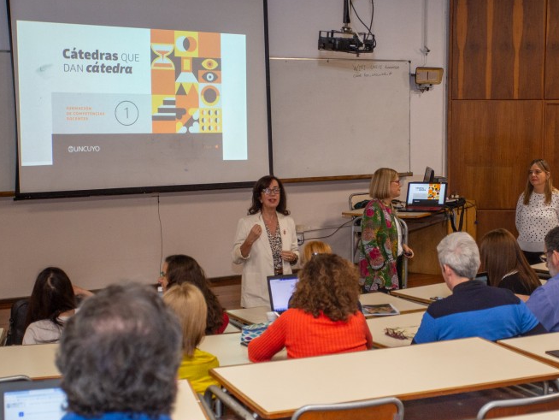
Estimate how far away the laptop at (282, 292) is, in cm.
432.8
